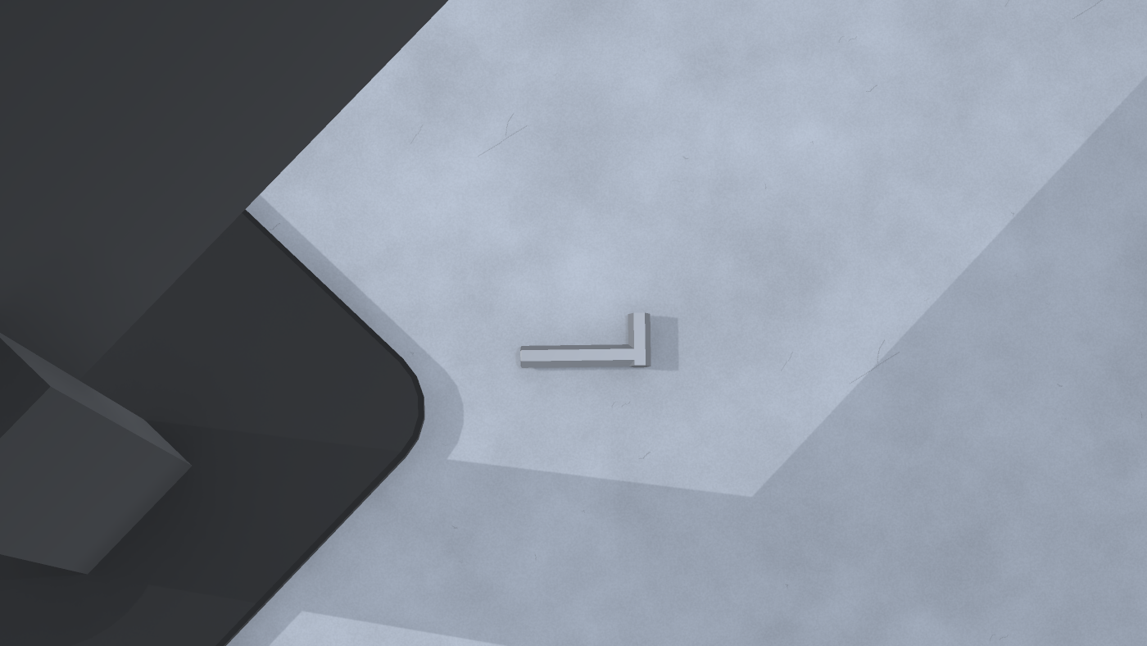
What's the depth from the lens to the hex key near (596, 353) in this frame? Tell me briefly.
Around 103 centimetres.
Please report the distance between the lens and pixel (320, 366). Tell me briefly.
Maybe 103 centimetres.
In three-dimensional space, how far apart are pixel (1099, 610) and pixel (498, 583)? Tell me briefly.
approx 22 centimetres
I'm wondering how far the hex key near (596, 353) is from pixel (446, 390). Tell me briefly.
I'd say 6 centimetres.
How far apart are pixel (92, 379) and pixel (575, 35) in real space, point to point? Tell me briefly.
I get 22 centimetres.
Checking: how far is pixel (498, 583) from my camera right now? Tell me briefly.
Close to 103 centimetres.
